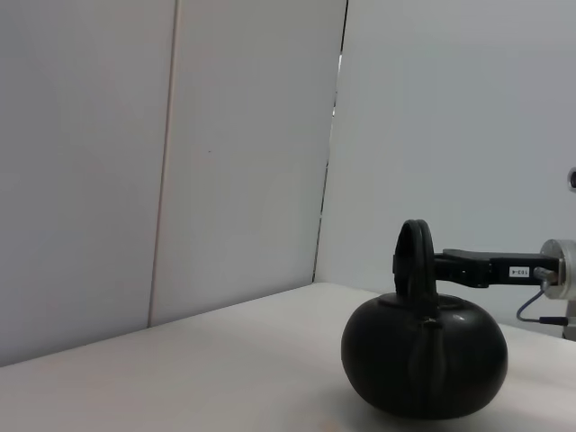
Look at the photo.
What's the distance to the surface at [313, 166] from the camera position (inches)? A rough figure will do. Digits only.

36

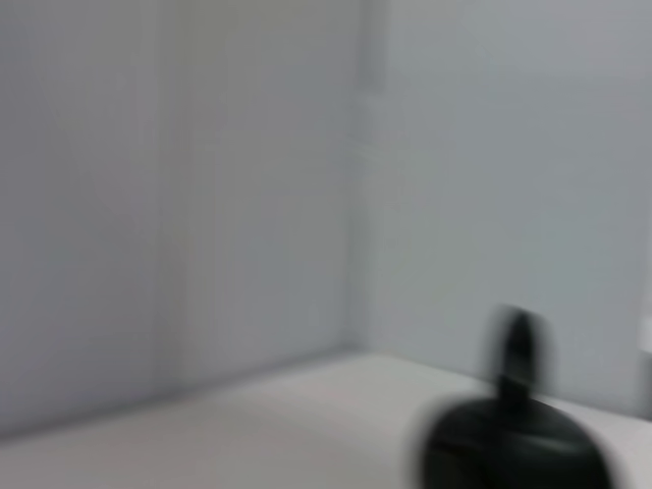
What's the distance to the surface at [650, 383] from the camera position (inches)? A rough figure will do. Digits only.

32

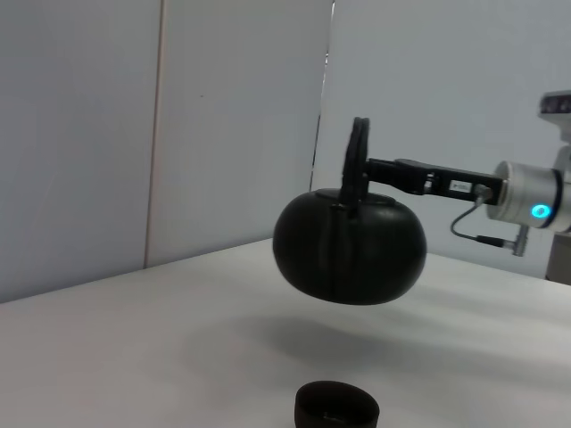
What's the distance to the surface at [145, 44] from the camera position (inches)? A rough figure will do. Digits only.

23

